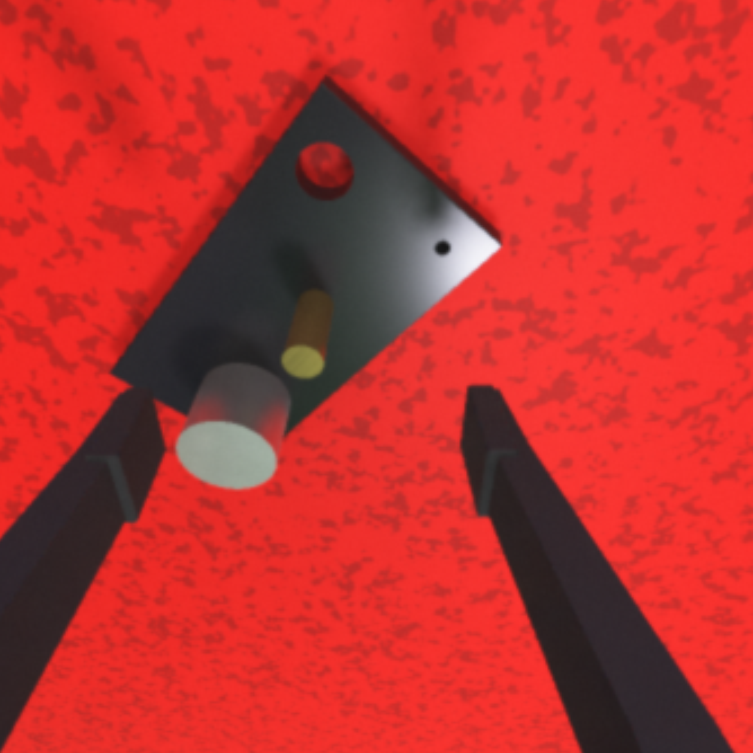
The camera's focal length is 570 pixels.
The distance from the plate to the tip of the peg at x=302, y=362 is 1 in.
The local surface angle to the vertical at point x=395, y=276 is 90°.
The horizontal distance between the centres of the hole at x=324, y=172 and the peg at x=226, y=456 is 4 in.
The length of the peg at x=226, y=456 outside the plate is 1 in.
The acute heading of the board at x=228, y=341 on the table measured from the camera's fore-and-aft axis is 38°.
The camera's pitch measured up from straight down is 41°.
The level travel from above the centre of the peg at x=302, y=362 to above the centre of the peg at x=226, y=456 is 2 in.
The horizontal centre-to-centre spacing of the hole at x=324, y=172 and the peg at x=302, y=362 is 2 in.
